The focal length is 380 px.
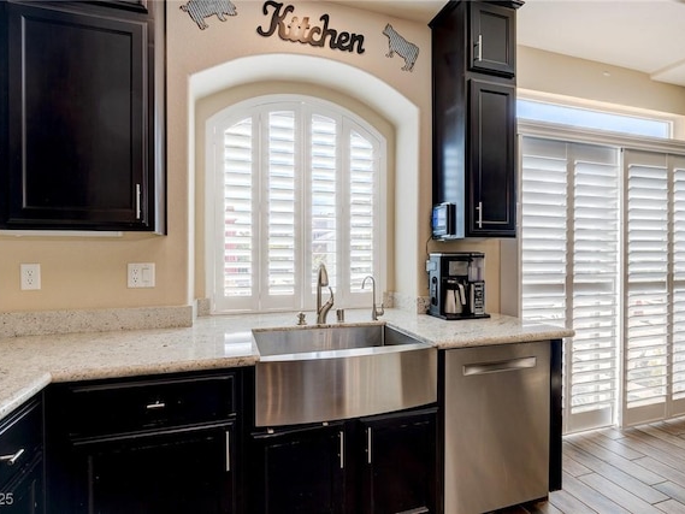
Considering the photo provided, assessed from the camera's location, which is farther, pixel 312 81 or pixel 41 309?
pixel 312 81

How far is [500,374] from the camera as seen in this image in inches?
74.4

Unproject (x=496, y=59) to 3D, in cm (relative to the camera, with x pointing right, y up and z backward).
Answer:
(89, 115, -223)

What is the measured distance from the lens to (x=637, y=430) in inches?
117

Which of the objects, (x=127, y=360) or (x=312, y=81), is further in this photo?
(x=312, y=81)

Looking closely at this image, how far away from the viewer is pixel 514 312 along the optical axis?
8.53 feet

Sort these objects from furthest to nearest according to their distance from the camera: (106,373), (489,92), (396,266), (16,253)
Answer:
(396,266), (489,92), (16,253), (106,373)

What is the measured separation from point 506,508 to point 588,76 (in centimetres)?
309

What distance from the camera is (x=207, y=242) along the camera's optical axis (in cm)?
233

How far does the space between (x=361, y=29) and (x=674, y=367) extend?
357 cm

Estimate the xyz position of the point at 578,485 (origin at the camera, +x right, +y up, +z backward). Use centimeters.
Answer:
(137, -133, -225)

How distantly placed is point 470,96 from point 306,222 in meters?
1.23

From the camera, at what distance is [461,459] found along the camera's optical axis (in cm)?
182

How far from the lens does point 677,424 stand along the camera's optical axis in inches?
123

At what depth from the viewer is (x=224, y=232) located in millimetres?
2349

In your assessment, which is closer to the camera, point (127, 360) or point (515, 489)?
point (127, 360)

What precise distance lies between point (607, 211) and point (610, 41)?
1194 millimetres

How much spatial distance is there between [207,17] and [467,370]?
2.24 m

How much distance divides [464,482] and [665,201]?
2813mm

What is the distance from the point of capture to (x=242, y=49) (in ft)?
6.76

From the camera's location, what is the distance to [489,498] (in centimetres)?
190

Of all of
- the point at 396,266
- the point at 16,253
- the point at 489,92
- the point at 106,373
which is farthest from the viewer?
the point at 396,266

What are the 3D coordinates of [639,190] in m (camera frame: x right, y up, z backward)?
(2.29, 0.51, -2.99)
